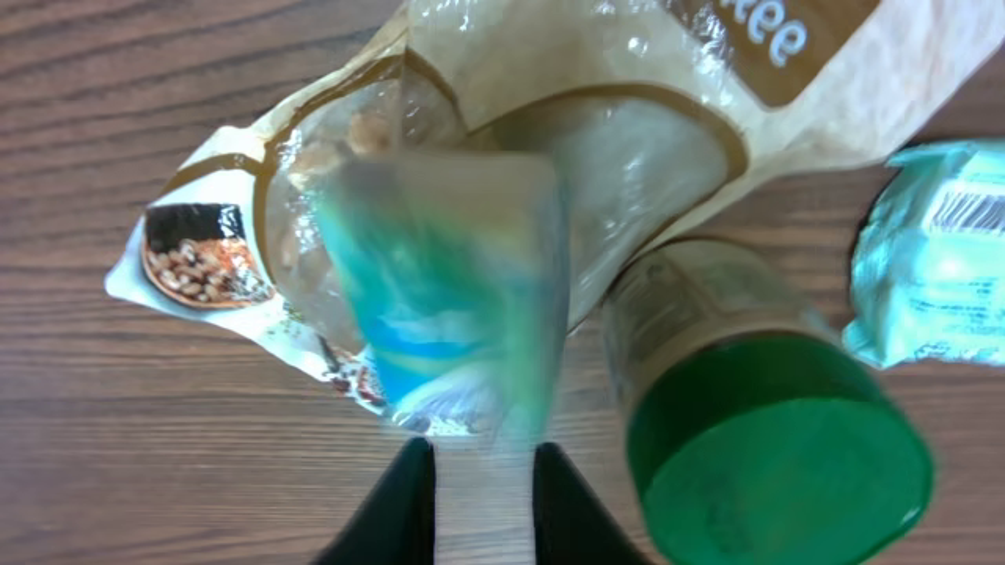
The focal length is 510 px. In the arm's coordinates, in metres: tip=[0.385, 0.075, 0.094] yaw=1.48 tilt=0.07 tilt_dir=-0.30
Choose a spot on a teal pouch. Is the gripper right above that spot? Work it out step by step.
Teal pouch: at (930, 251)
Going straight down, the gripper lands at: (503, 245)
Gap right in the picture ~ 0.132 m
Gap up in the picture ~ 0.009 m
Picture right, in the arm's axes = (cos(yaw), sin(yaw)) = (cos(1.48), sin(1.48)) = (0.091, 0.996)
Picture up, in the arm's axes = (-sin(yaw), cos(yaw)) = (-0.996, 0.091)
Move = gap right * picture right + gap up * picture up = 0.132 * (0.091, 0.996) + 0.009 * (-0.996, 0.091) = (0.003, 0.132) m
Goal = tip + move = (0.385, 0.075) + (0.003, 0.132) = (0.388, 0.207) m
Length of the move = sqrt(0.003**2 + 0.132**2) = 0.132 m
Lined up (within 0.02 m)? 0.132 >= 0.02, so no
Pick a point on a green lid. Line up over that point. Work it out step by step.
Green lid: at (779, 462)
Going straight down, the gripper lands at: (503, 245)
Gap right in the picture ~ 0.064 m
Gap up in the picture ~ -0.014 m
Picture right, in the arm's axes = (cos(yaw), sin(yaw)) = (cos(1.48), sin(1.48)) = (0.091, 0.996)
Picture up, in the arm's axes = (-sin(yaw), cos(yaw)) = (-0.996, 0.091)
Move = gap right * picture right + gap up * picture up = 0.064 * (0.091, 0.996) + (-0.014) * (-0.996, 0.091) = (0.020, 0.062) m
Goal = tip + move = (0.385, 0.075) + (0.020, 0.062) = (0.405, 0.137) m
Length of the move = sqrt(0.020**2 + 0.062**2) = 0.065 m
Lined up before moving (within 0.02 m)? 0.065 >= 0.02, so no
